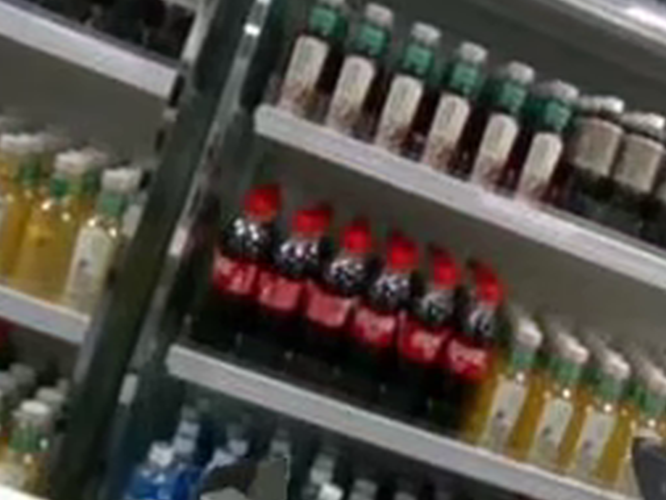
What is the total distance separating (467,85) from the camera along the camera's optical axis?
1.266m

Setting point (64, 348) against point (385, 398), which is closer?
point (385, 398)

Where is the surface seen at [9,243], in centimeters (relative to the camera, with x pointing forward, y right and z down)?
(127.2, -44.2, -0.8)

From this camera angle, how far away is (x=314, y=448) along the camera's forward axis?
1.447 meters

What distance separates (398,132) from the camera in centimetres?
126.8

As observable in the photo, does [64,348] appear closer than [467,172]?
No

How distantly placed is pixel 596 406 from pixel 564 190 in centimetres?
32.6

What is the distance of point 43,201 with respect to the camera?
1276 mm

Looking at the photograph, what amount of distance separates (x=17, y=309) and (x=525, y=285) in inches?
32.61

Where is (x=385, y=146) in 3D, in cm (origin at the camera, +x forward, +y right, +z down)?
(127.0, 8.0, -14.9)

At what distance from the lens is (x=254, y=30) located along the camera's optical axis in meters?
1.134

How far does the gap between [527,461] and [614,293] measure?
1.448 feet

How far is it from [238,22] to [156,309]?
38.0 centimetres

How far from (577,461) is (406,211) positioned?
50.7cm

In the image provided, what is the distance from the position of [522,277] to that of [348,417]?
0.483m

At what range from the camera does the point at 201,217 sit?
1179 mm

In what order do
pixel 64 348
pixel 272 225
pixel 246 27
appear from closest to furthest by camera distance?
1. pixel 246 27
2. pixel 272 225
3. pixel 64 348

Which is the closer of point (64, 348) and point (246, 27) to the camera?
point (246, 27)

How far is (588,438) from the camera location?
1.254 m

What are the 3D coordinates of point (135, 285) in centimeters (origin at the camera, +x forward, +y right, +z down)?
(115.8, -24.8, 4.7)

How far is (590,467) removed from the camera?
1258 millimetres

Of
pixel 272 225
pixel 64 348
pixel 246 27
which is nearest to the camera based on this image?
pixel 246 27

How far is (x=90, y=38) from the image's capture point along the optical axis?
1.260 meters
